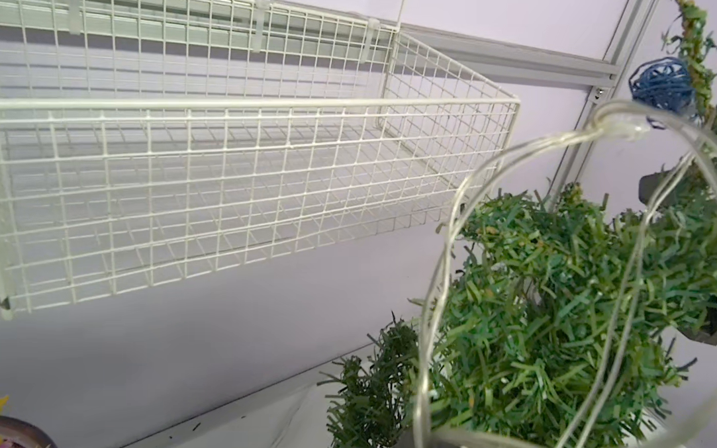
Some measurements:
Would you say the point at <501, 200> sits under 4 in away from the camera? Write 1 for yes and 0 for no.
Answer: 0
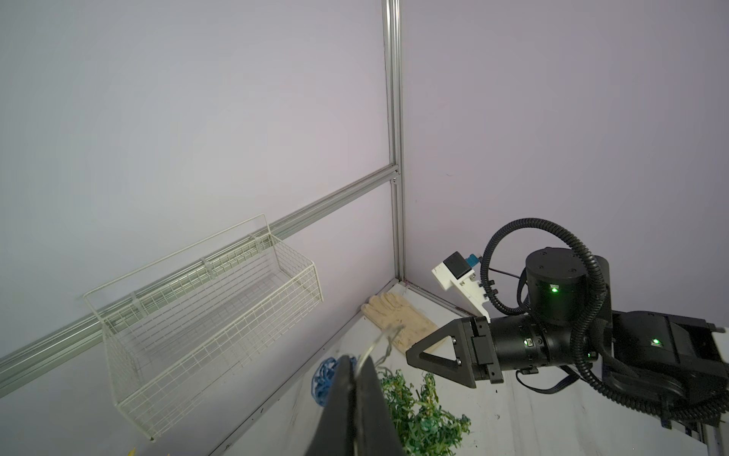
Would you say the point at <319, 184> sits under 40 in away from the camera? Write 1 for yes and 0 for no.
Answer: 1
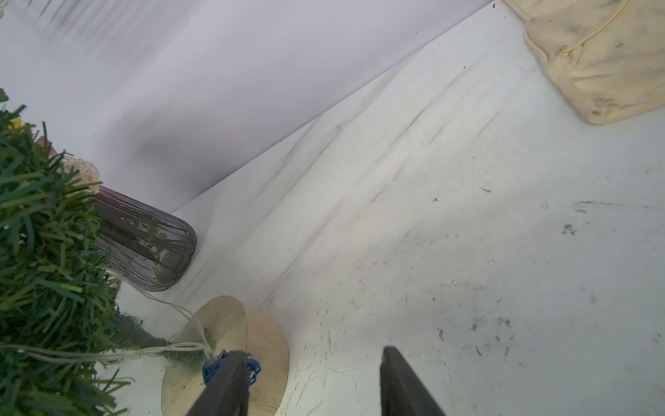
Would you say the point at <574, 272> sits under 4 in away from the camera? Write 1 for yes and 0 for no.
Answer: 0
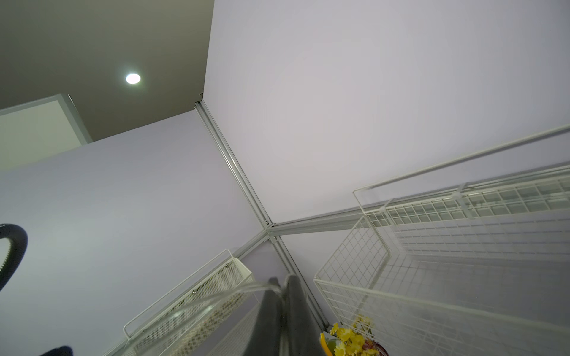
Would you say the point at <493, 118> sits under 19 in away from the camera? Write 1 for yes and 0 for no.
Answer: 1
